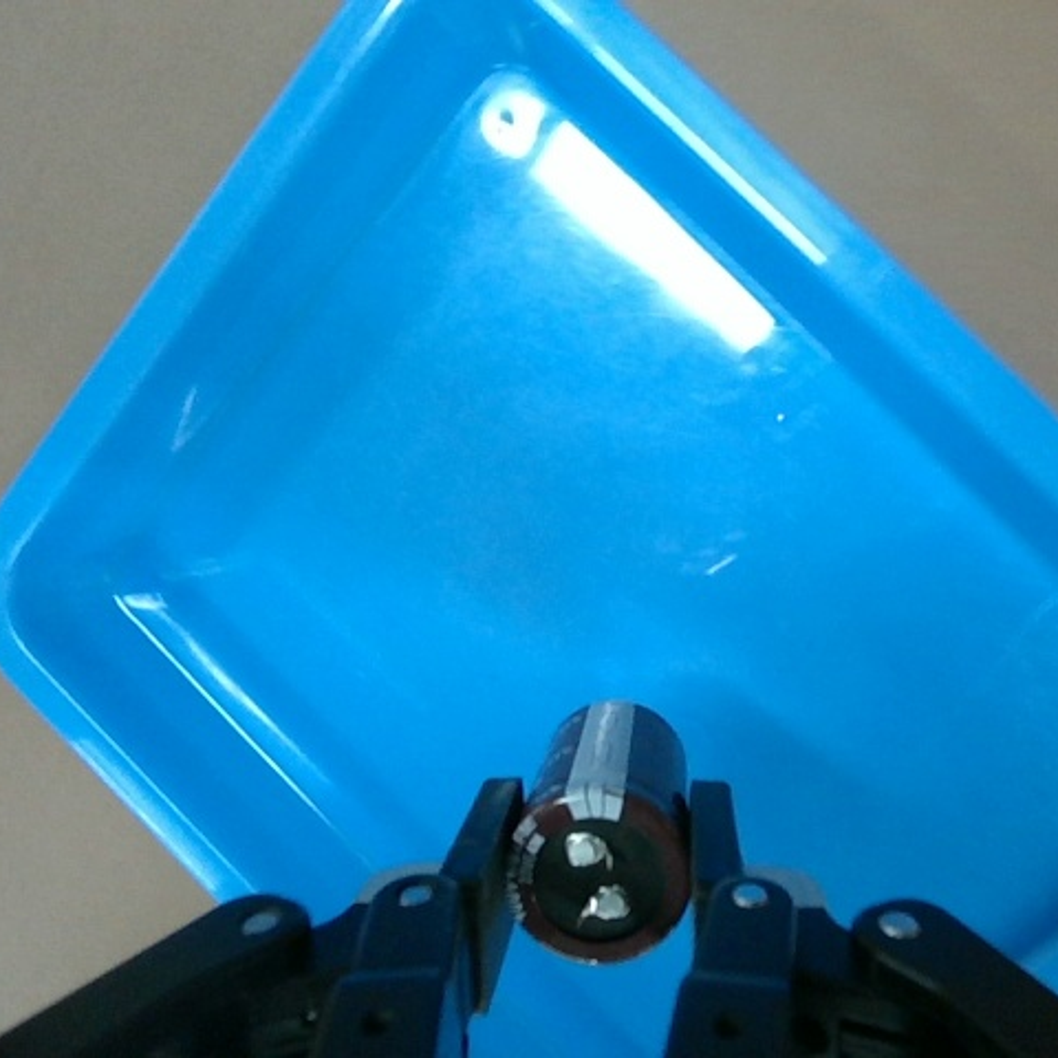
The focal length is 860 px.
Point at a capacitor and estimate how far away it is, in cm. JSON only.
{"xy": [598, 860], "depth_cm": 13.2}
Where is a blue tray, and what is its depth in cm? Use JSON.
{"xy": [514, 406], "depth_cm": 24.8}
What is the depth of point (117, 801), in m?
0.298
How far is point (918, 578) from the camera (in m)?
0.234
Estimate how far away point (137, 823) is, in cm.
29.7
